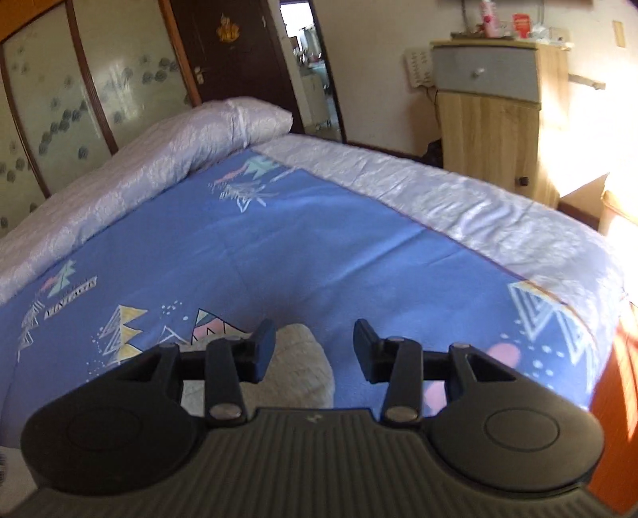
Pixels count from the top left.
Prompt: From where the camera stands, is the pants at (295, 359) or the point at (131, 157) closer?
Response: The pants at (295, 359).

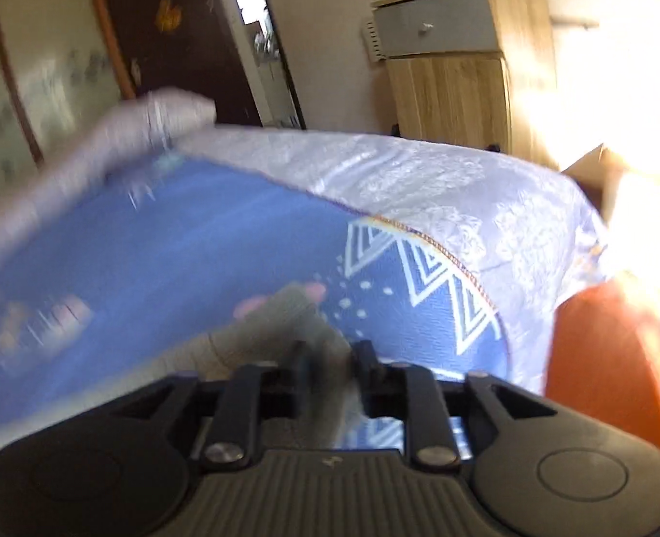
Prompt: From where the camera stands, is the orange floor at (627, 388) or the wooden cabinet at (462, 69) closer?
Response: The orange floor.

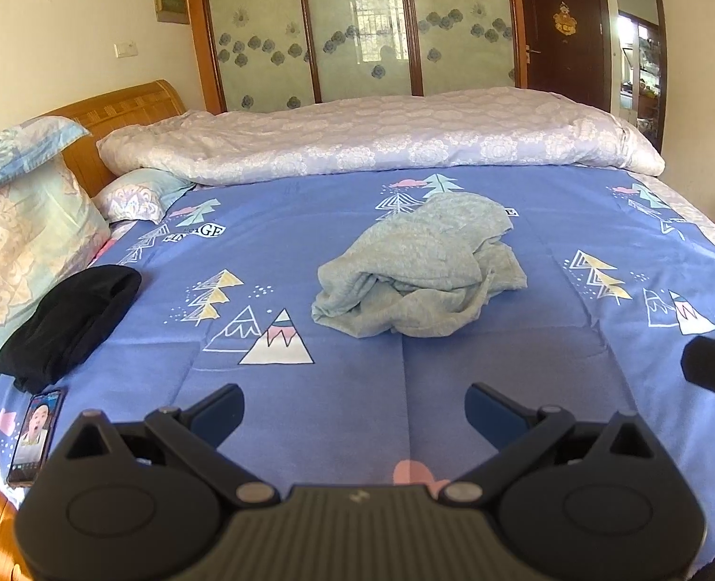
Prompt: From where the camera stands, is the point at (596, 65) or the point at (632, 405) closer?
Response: The point at (632, 405).

